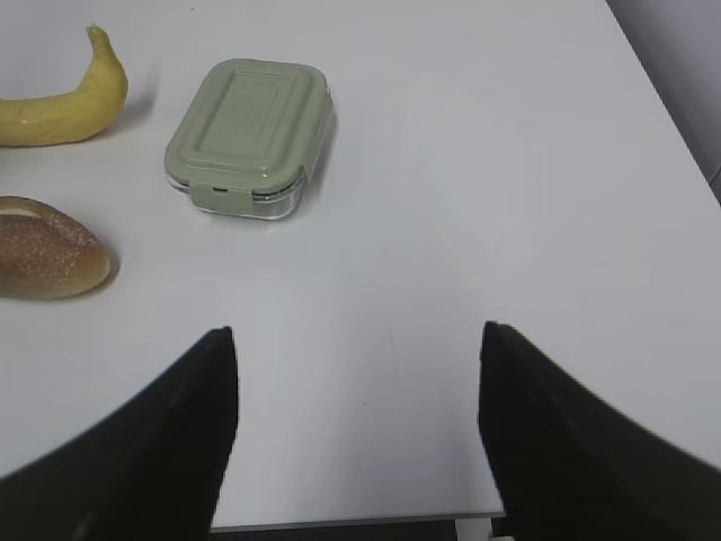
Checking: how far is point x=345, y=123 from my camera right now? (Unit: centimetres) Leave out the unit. 50.3
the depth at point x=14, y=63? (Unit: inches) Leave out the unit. 22.1
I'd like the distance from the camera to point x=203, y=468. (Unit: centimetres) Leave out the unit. 9.8
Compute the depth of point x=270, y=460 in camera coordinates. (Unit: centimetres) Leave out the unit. 33.2
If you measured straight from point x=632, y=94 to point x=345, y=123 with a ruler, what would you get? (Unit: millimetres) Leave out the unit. 268
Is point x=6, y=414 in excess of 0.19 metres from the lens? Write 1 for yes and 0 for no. 1
